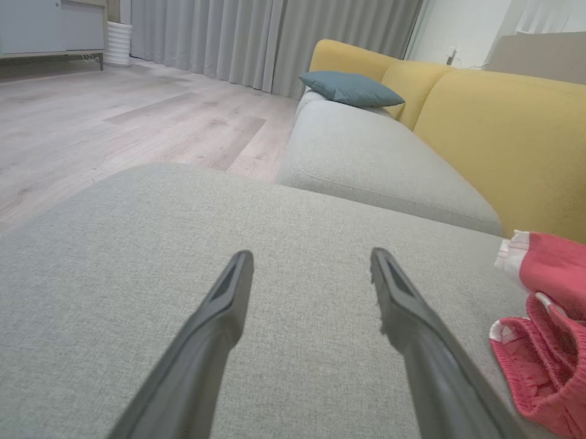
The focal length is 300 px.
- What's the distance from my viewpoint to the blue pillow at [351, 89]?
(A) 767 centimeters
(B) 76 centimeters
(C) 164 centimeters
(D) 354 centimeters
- C
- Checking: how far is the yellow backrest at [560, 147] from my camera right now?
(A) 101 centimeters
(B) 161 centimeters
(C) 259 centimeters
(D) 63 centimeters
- D
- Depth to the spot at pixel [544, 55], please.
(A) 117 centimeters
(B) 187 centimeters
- A
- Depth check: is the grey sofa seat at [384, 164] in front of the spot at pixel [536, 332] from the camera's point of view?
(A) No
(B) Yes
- A
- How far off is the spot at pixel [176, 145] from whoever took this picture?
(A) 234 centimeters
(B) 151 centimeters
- B
